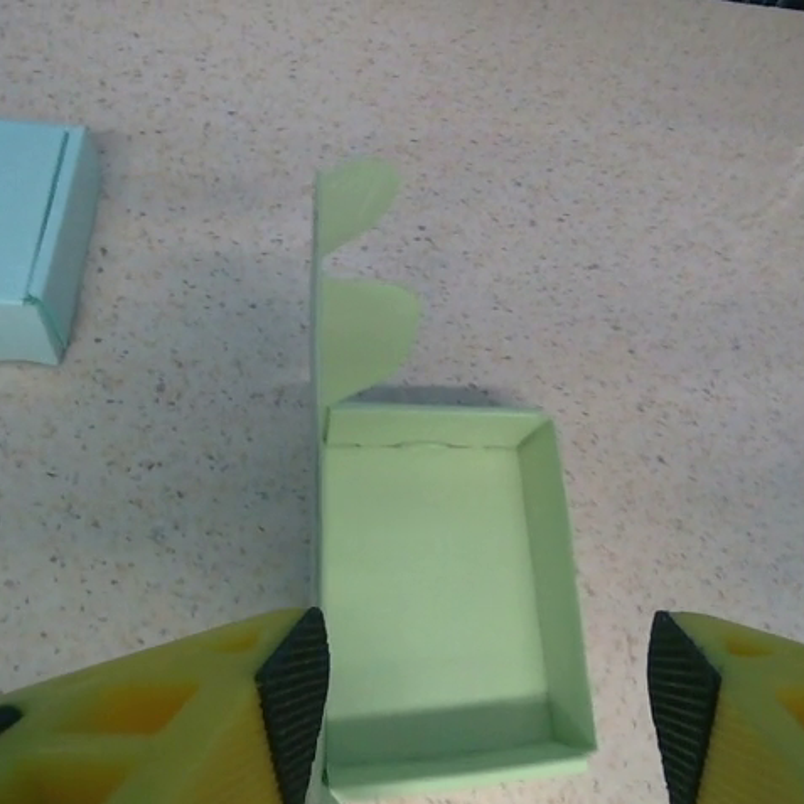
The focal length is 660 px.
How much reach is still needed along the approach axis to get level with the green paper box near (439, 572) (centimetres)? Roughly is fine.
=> roughly 17 cm
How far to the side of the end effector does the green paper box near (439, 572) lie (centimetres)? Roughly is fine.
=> 2 cm left
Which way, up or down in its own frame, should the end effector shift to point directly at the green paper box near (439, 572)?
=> down
